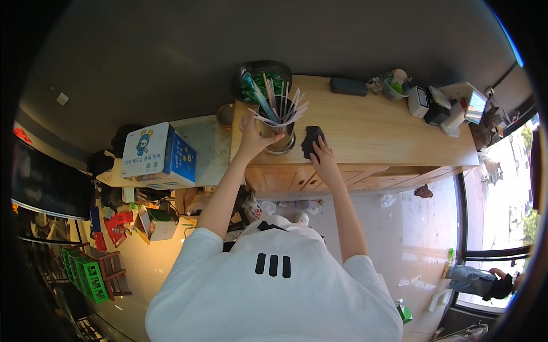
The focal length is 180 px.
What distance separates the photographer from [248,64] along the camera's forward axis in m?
0.552

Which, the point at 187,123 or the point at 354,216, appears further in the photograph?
the point at 187,123

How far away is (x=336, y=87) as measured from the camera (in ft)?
2.065

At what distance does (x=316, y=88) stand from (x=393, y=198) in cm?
154.4

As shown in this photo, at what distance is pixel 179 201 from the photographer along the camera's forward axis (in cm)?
124.5

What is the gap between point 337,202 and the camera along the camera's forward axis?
0.436m

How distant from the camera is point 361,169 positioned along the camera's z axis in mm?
650

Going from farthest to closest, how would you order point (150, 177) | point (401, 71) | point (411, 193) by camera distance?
point (411, 193), point (150, 177), point (401, 71)

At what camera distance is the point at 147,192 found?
1.324 m

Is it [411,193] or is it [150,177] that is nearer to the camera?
[150,177]

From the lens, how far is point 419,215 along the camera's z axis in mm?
1580

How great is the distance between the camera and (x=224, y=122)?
83.5 cm

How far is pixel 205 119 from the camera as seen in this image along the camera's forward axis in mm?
913

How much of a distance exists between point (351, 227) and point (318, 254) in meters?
0.148

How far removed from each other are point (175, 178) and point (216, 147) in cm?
29.7

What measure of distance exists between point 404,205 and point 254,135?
1968mm

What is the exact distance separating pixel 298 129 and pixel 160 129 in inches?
20.98

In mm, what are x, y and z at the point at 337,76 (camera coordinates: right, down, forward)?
(238, -377, 599)

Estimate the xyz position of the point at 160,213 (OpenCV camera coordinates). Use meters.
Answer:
(-1.128, 0.415, 1.383)

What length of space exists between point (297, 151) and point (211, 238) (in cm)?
37.7

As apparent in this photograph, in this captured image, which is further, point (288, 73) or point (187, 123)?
point (187, 123)

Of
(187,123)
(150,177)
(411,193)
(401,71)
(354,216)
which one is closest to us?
(354,216)

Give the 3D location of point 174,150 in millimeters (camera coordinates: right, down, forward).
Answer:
(-415, -79, 613)
